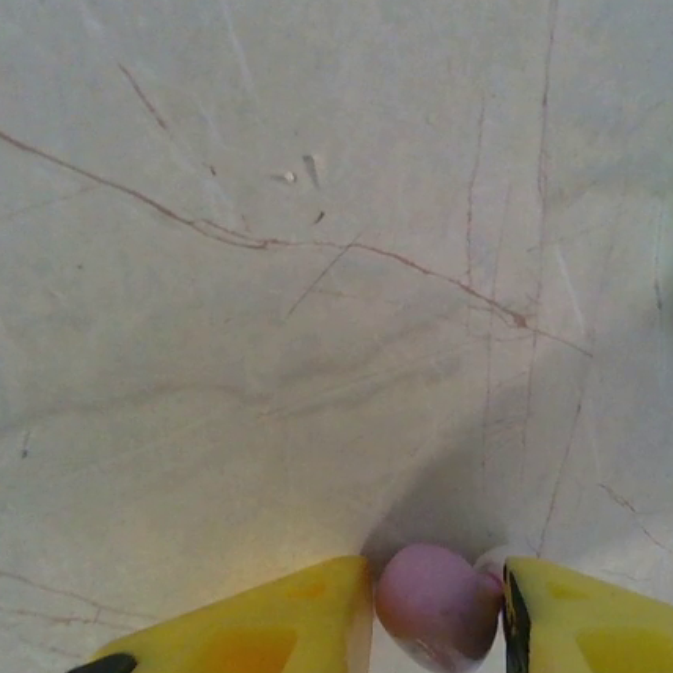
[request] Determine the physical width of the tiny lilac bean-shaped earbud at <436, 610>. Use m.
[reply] The tiny lilac bean-shaped earbud at <436, 610> is roughly 0.018 meters across.
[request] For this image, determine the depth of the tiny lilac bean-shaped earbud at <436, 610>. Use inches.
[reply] Along the camera's viewing axis, the tiny lilac bean-shaped earbud at <436, 610> is 3.3 inches out.
